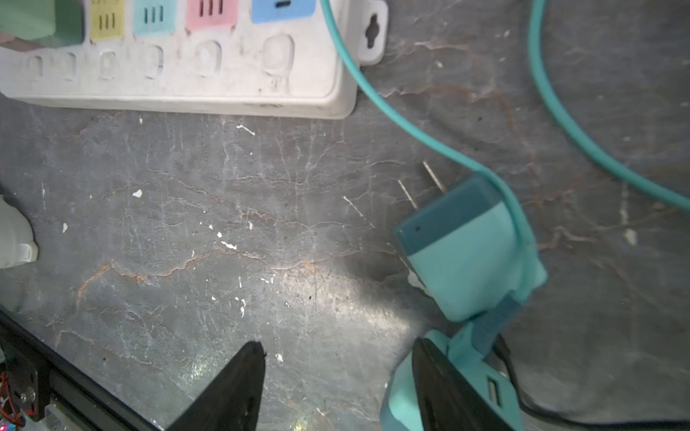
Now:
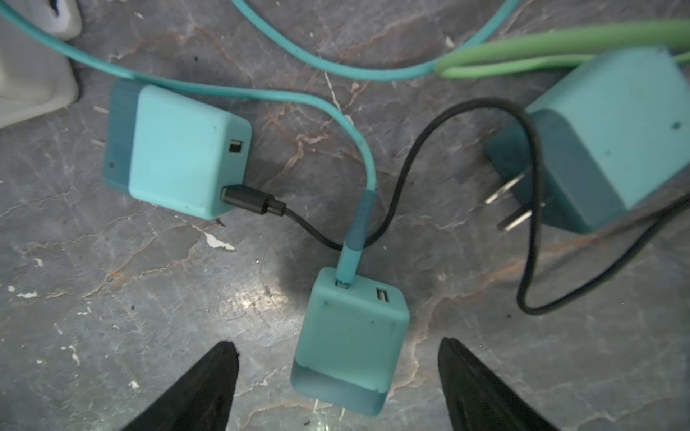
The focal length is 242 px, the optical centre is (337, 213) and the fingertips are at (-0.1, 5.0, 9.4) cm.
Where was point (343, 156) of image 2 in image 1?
[605, 267]
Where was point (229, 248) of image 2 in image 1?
[426, 293]
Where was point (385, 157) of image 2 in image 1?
[661, 291]
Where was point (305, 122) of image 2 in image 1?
[573, 217]
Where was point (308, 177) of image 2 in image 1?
[550, 269]
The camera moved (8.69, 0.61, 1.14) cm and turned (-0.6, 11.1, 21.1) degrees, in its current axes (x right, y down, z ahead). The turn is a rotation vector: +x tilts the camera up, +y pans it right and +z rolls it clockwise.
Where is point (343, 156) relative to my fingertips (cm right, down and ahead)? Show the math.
In image 1: (605, 267)
Lens distortion: small
With the camera's turn undone = (605, 267) rotated by (0.6, -11.1, -21.1) degrees = (519, 180)
Shift in x = 519 - 343 = 176 px
Pixels from centre = 519 - 337 = 182 px
Depth = (focal length · move right - pixels from centre · move ahead) / shift = (242 · 8.69 - 182 · 1.14) / 176 = (2102.98 - 207.48) / 176 = 1895.5 / 176 = 10.8 cm
Right of the camera = (x - centre x) · depth / focal length = (343 - 337) · 10.8 / 242 = 0.3 cm
Down from the camera = (y - centre y) · depth / focal length = (156 - 213) · 10.8 / 242 = -2.5 cm
From the fingertips = (right, down, depth) - fingertips = (0.3, -2.5, 10.8) - (-0.1, 5.0, 9.4) = (0.4, -7.5, 1.4) cm
Between the fingers? no
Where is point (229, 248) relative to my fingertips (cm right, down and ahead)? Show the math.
In image 1: (426, 293)
Lens distortion: small
With the camera's turn undone = (426, 293) rotated by (0.6, -11.1, -21.1) degrees = (397, 259)
Shift in x = 397 - 229 = 168 px
Pixels from centre = 397 - 337 = 60 px
Depth = (focal length · move right - pixels from centre · move ahead) / shift = (242 · 8.69 - 60 · 1.14) / 168 = (2102.98 - 68.4) / 168 = 2034.58 / 168 = 12.1 cm
Right of the camera = (x - centre x) · depth / focal length = (229 - 337) · 12.1 / 242 = -5.4 cm
Down from the camera = (y - centre y) · depth / focal length = (248 - 213) · 12.1 / 242 = 1.8 cm
From the fingertips = (right, down, depth) - fingertips = (-5.4, 1.8, 12.1) - (-0.1, 5.0, 9.4) = (-5.3, -3.2, 2.7) cm
Between the fingers? no
